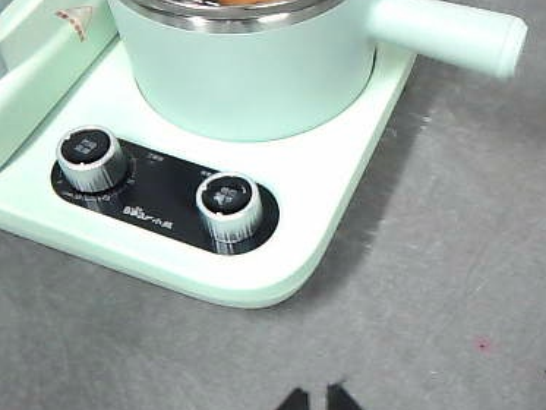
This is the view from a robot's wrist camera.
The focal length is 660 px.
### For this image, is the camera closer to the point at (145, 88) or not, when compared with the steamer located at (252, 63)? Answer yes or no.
no

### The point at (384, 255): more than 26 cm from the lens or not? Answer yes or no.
yes

